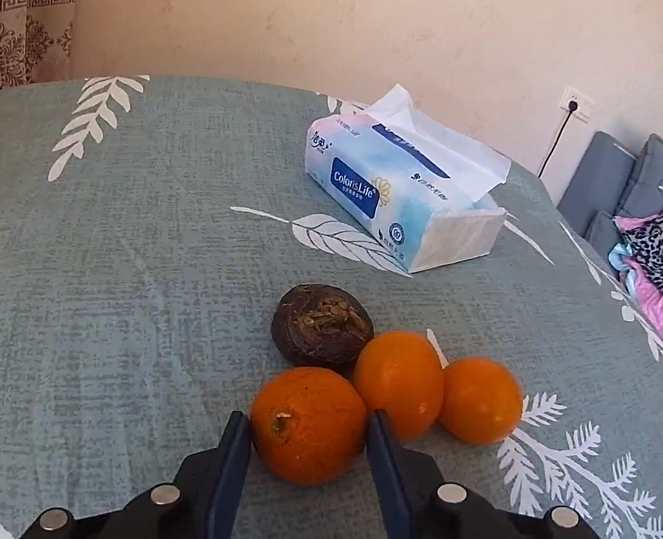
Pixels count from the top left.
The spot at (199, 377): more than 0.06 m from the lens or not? Yes
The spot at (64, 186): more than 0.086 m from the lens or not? Yes
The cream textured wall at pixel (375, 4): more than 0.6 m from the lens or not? Yes
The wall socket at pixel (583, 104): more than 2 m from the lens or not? No
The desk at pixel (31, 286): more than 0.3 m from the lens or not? No
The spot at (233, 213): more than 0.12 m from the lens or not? Yes
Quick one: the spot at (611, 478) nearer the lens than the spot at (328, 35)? Yes
